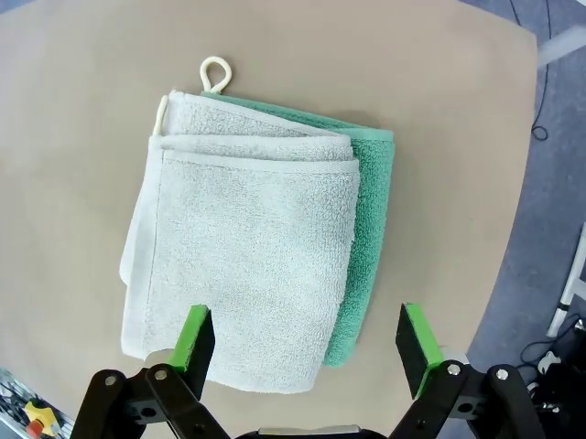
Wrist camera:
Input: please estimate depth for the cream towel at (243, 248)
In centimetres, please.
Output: About 22.8 centimeters
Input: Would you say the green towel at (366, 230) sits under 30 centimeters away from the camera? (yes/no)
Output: Yes
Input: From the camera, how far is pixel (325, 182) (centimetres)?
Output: About 20.7 centimeters
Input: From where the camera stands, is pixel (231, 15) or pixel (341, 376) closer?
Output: Pixel (231, 15)
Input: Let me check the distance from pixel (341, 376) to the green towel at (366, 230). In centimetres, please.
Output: About 15.0 centimeters
